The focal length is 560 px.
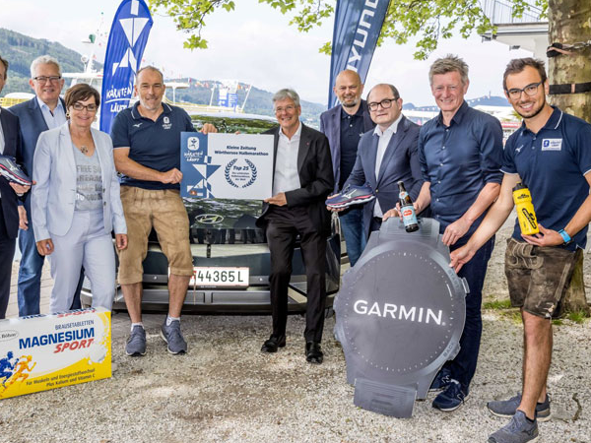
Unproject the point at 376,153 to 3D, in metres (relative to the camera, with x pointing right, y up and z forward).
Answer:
(0.59, 0.50, 4.12)

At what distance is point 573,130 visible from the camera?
2.77 m

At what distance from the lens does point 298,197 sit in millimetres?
4124

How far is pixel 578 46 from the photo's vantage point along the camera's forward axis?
5.02 meters

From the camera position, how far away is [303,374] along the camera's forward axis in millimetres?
3833

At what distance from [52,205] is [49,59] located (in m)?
1.42

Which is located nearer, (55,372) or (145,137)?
(55,372)

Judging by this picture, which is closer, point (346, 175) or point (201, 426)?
point (201, 426)

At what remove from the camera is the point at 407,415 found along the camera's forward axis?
3.18m

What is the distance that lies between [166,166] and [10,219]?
1179mm

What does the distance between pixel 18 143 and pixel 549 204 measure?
329 centimetres

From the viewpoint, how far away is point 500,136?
3.23m

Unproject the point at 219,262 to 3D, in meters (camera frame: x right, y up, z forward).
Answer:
(-0.56, -0.30, 4.08)

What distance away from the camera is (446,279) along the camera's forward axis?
3.13 m

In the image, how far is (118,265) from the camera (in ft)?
13.7

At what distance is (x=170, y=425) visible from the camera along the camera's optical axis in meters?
3.02

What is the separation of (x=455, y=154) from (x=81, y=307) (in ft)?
9.85

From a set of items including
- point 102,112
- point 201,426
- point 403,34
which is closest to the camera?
point 201,426

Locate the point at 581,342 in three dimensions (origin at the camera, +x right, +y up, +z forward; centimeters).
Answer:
(235, -99, 467)

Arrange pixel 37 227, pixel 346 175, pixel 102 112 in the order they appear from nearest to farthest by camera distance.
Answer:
1. pixel 37 227
2. pixel 346 175
3. pixel 102 112

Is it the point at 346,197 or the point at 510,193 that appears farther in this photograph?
the point at 346,197

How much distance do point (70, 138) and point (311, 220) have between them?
1.78 metres

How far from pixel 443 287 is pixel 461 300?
118mm
